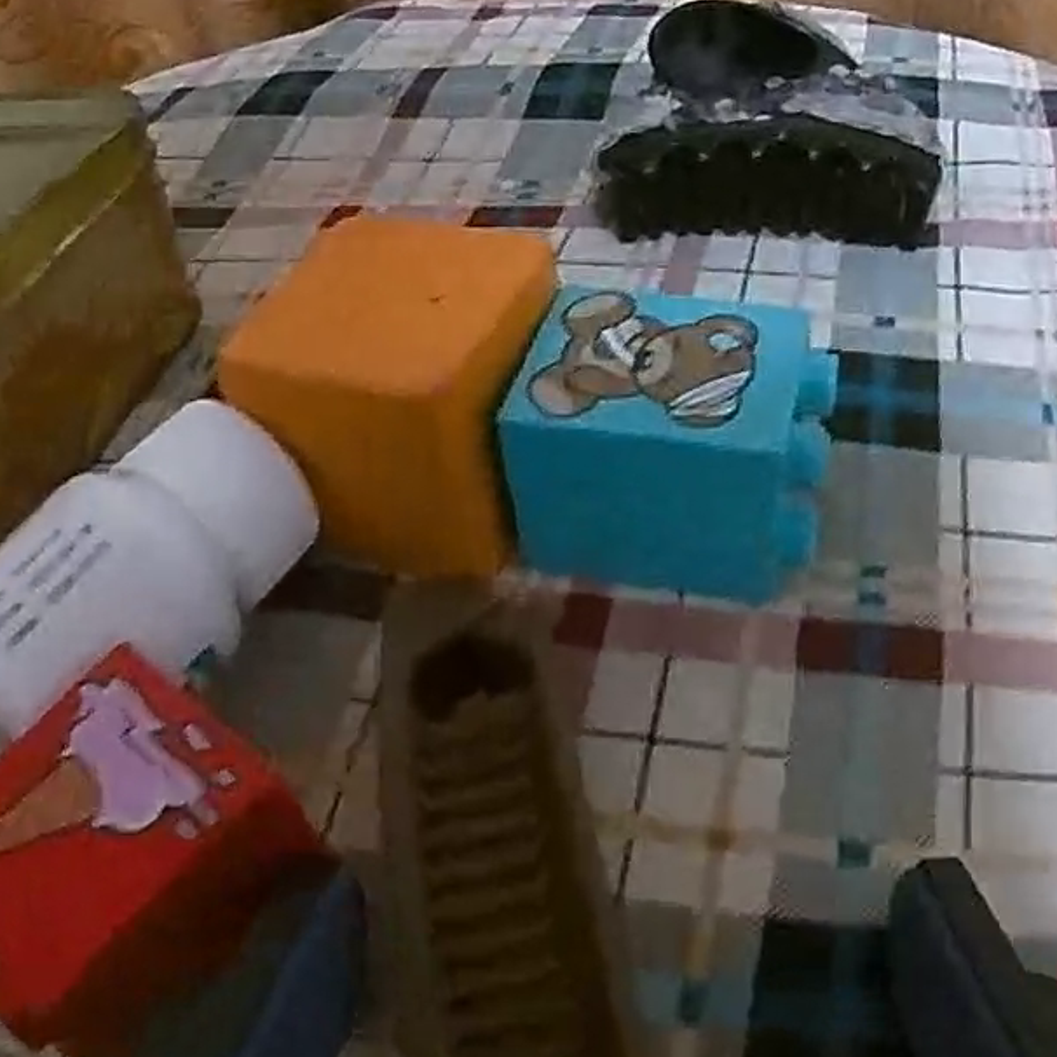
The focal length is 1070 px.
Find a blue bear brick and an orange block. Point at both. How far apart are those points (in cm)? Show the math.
Blue bear brick: at (663, 447), depth ≈ 13.5 cm
Orange block: at (393, 391), depth ≈ 13.6 cm
Difference across the image ≈ 3.6 cm
Depth difference = 13.6 − 13.5 = 0.1 cm
Straight-line distance = √(difference across the image² + depth difference²) = √(3.6² + 0.1²) = 3.6 cm
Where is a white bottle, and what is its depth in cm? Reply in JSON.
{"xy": [129, 552], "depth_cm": 12.7}
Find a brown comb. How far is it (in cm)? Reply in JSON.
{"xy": [517, 932], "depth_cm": 11.4}
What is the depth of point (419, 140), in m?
0.24
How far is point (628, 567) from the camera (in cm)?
15.6
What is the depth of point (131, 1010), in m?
0.10
